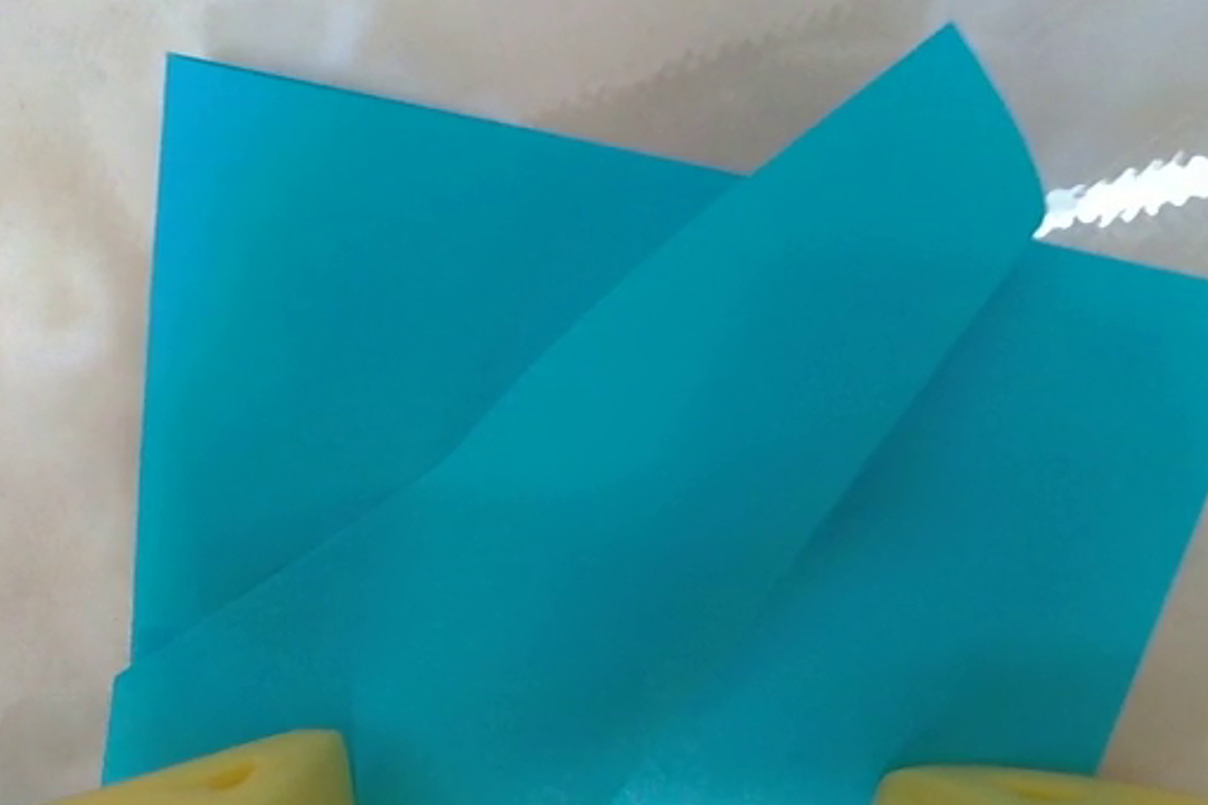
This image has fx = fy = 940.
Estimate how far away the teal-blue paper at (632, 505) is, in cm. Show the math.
Physical size ≈ 9.1 cm
Edges: (143, 505), (1199, 505)
Size in the image = 1199 - 143 = 1056 px
Depth = focal length × physical size / size in the image = 940 × 9.1 / 1056 = 8.1 cm
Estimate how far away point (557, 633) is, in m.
0.083
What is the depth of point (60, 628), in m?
0.092
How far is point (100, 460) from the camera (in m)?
0.086
